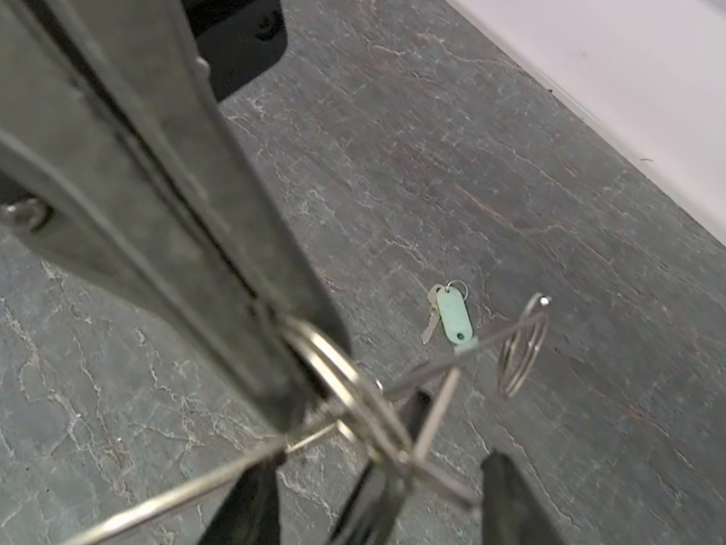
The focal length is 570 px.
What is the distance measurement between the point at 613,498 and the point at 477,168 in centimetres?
29.4

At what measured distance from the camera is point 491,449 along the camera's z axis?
43.9cm

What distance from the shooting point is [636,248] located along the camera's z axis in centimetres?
54.7

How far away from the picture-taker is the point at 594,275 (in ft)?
1.73

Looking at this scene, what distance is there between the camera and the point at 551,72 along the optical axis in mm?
664

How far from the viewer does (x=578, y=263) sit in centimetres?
53.2

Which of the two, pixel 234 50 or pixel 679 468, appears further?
pixel 679 468

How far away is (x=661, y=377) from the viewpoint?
1.579 ft

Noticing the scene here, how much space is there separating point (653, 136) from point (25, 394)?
0.61 metres

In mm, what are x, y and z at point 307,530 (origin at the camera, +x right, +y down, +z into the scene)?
(-35, 149, 401)

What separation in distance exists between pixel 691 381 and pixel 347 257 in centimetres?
29.9

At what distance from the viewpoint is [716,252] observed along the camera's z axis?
555 millimetres

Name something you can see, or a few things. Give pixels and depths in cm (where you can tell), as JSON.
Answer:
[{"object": "black tag", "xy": [361, 524]}, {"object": "grey table", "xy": [703, 422], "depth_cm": 46.6}, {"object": "pale green-tagged key", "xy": [452, 315], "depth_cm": 48.9}]

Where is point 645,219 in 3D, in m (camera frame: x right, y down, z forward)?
(0.284, -0.052, 0.569)

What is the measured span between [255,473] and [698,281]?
548 mm

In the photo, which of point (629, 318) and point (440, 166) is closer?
point (629, 318)

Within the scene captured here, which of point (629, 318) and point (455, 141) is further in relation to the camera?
point (455, 141)

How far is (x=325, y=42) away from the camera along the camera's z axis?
0.66 metres
